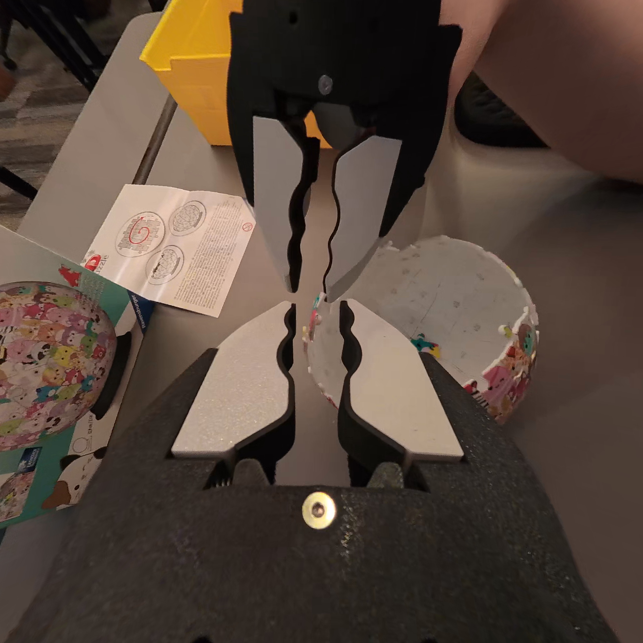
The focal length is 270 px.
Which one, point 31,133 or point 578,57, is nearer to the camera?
point 578,57

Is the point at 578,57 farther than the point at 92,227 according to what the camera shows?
No

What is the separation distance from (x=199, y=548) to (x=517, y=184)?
0.359m

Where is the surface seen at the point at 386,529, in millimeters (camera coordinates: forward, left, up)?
(47, -11, -36)

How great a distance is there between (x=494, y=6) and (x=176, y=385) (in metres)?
0.217

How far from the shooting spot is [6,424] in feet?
0.597

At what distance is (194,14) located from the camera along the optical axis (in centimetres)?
31.1

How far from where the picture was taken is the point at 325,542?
45 mm

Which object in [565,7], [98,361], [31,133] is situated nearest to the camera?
[565,7]

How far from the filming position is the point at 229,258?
0.983 feet

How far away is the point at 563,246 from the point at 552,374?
11.9 cm

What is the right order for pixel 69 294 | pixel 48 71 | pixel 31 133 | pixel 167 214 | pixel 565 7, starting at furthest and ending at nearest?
pixel 48 71 → pixel 31 133 → pixel 167 214 → pixel 69 294 → pixel 565 7

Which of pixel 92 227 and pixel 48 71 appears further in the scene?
pixel 48 71

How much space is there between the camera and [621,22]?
0.148 meters

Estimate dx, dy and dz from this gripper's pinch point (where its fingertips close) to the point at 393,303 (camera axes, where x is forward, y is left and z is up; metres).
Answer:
(0.058, -0.055, 0.005)

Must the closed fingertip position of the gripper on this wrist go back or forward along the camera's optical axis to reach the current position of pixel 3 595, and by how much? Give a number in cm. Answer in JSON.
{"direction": "forward", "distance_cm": 8.6}

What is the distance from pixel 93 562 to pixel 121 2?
342.8cm

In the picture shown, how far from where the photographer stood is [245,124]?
0.410 feet

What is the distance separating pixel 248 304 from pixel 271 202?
15.3 centimetres

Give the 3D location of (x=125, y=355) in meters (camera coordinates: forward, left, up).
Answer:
(0.264, 0.193, -0.033)

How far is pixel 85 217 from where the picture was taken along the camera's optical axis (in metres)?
0.358

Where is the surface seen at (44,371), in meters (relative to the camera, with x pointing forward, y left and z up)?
(0.201, 0.206, -0.037)

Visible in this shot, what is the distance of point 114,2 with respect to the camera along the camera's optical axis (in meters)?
2.022

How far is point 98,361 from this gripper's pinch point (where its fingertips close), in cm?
22.4

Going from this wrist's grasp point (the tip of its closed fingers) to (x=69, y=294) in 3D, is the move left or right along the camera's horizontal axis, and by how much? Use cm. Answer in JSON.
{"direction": "left", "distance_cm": 19.8}

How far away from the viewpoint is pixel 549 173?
26.9cm

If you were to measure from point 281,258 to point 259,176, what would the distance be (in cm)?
4.2
